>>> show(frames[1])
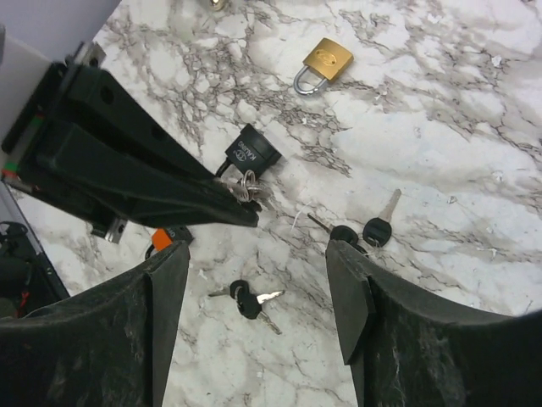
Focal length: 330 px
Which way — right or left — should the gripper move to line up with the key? right
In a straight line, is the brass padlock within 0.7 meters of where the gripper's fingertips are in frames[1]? yes
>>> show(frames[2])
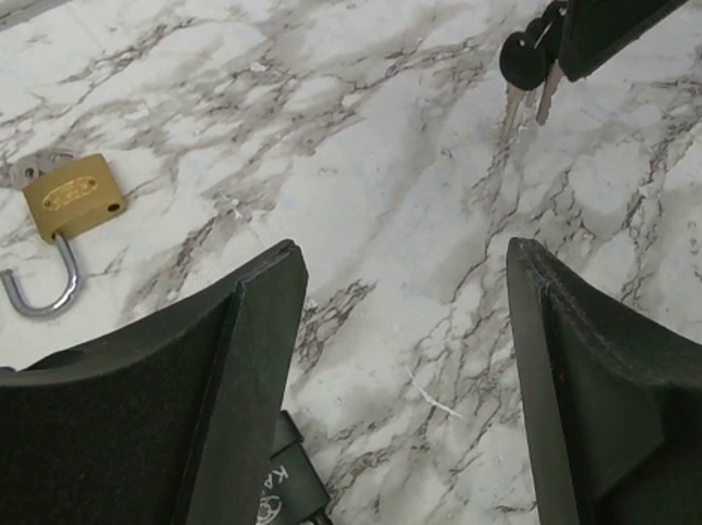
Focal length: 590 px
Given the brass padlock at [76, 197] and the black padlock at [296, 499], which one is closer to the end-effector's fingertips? the black padlock
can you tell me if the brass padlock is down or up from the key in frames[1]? up
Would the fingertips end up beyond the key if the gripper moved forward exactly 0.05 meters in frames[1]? no
